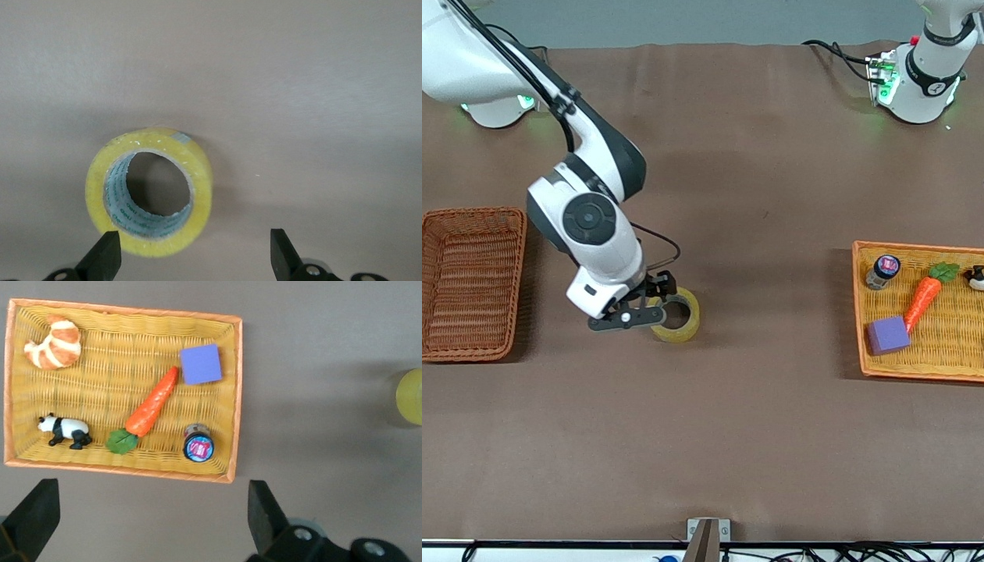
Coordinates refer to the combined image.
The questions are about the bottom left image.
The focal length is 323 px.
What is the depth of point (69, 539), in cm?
61.4
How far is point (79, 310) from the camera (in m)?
0.54
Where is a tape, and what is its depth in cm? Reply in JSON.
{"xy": [419, 398], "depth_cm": 55.9}
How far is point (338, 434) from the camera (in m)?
0.61
